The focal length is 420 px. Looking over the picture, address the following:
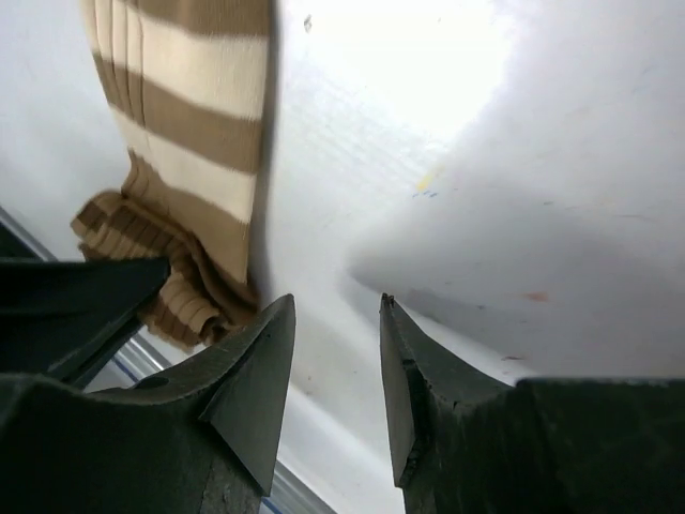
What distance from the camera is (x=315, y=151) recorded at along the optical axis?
14.4 centimetres

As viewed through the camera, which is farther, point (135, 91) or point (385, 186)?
point (135, 91)

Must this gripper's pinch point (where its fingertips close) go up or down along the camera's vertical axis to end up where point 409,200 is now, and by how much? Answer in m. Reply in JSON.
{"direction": "up", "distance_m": 0.036}

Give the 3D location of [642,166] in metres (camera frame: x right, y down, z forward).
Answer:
(0.066, -0.020, 0.094)

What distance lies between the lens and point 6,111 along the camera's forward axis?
266 mm

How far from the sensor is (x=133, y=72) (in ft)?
0.513

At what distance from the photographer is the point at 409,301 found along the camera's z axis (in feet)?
0.507

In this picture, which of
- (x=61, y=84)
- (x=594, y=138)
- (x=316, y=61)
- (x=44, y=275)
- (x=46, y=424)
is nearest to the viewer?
(x=46, y=424)

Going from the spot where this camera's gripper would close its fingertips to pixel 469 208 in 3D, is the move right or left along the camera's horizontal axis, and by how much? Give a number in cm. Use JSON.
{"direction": "right", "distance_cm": 4.0}

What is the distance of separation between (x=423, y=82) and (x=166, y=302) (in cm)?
14.9

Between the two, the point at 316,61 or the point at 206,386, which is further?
the point at 316,61

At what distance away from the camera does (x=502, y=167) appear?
0.365 feet

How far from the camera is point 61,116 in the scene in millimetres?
230

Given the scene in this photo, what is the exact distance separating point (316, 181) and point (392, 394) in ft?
0.262

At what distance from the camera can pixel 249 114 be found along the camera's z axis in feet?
0.464

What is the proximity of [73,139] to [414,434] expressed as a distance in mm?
256

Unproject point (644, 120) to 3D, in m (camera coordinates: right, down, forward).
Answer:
(0.063, -0.029, 0.089)

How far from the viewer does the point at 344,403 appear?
0.215 meters

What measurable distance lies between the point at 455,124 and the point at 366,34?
3.4cm

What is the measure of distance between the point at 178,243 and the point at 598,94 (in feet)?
0.576

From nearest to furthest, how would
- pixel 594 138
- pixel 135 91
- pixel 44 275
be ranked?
pixel 594 138
pixel 135 91
pixel 44 275

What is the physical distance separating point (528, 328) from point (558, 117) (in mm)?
65

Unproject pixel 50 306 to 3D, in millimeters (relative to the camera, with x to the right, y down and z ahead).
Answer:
(-132, 23, 183)

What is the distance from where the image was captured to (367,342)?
180mm

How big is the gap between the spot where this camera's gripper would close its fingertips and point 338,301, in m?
0.028

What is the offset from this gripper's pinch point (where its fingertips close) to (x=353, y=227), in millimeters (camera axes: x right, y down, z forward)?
(6, -28, 3)

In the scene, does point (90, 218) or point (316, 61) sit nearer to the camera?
point (316, 61)
